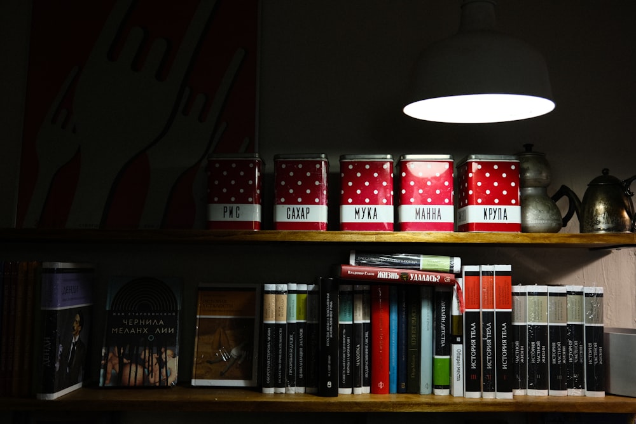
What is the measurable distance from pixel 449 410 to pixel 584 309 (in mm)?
473

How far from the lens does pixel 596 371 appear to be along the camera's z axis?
61.4 inches

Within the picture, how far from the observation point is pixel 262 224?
1.75m

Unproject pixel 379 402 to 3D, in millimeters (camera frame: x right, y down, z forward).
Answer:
(160, 497, 1491)

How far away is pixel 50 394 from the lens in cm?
149

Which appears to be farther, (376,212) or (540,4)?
(540,4)

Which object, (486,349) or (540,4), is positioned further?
(540,4)

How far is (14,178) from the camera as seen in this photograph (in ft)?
5.77

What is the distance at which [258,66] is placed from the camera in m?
1.80

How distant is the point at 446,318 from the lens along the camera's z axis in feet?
5.18

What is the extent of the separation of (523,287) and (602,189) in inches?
14.0

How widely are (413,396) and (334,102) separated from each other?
3.02ft

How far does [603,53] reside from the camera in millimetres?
1839

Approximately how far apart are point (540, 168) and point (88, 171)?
136cm

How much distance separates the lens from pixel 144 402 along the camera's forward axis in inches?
59.0

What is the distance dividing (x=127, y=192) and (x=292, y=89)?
610 mm

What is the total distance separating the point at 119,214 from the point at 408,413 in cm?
108

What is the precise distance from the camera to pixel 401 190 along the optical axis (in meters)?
1.58

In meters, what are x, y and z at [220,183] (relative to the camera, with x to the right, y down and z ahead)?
(-0.27, -0.08, 1.57)

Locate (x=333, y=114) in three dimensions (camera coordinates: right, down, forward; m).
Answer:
(0.05, -0.31, 1.82)
